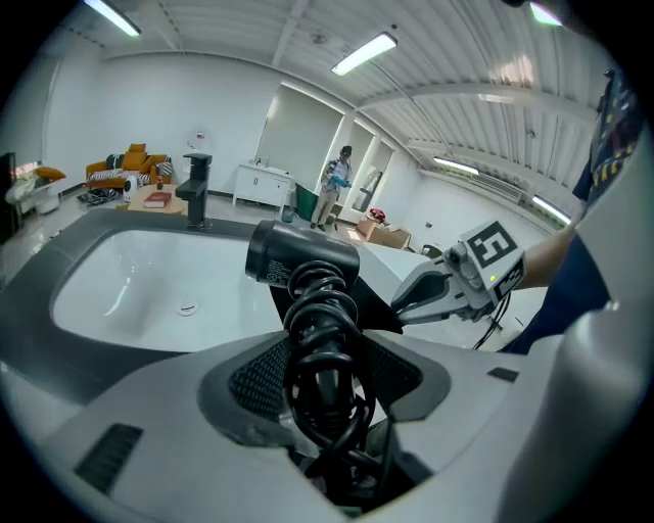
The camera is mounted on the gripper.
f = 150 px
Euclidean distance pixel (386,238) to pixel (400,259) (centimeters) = 202
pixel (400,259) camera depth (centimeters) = 142
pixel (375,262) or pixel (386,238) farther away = pixel (386,238)
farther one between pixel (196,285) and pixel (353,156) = pixel (353,156)
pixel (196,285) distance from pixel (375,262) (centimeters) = 120
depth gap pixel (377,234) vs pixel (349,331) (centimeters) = 322
